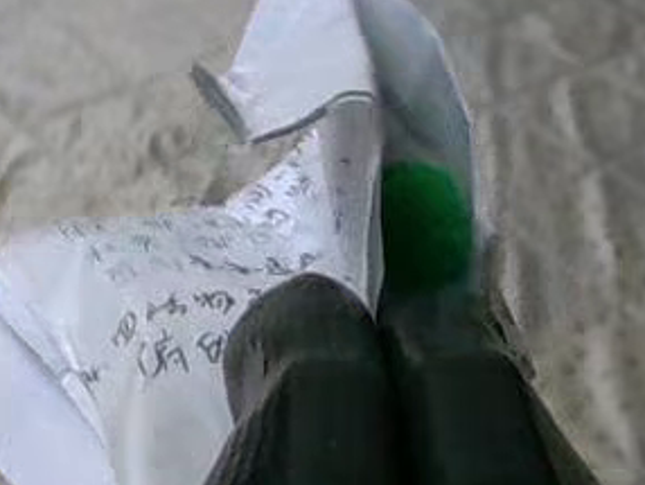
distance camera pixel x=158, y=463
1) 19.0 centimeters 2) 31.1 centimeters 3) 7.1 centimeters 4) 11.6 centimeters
4
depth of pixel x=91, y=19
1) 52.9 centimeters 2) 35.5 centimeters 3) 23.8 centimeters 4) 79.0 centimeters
4
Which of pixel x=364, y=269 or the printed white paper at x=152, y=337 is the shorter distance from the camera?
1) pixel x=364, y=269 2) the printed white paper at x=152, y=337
1
